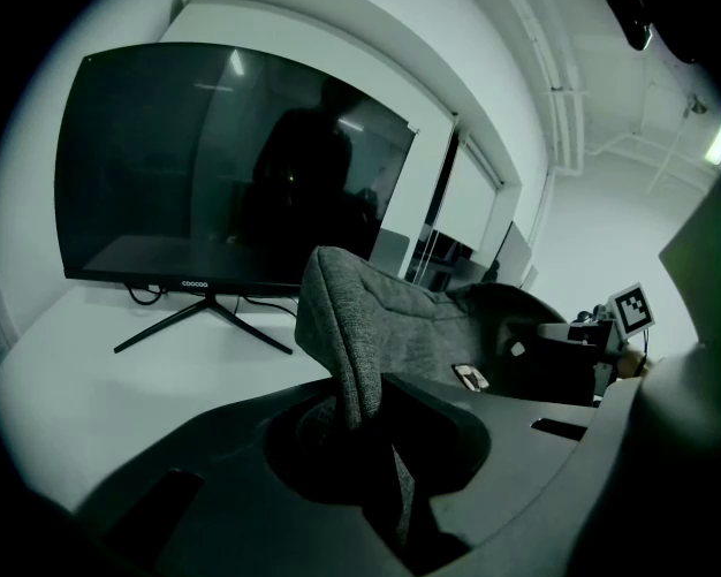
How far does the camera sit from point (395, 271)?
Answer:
Depth: 58.7 centimeters.
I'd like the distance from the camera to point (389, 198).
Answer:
About 30.5 centimeters from the camera.
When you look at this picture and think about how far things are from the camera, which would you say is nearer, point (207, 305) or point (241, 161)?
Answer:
Looks like point (241, 161).
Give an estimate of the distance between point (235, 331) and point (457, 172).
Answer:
Just about 125.8 centimeters.
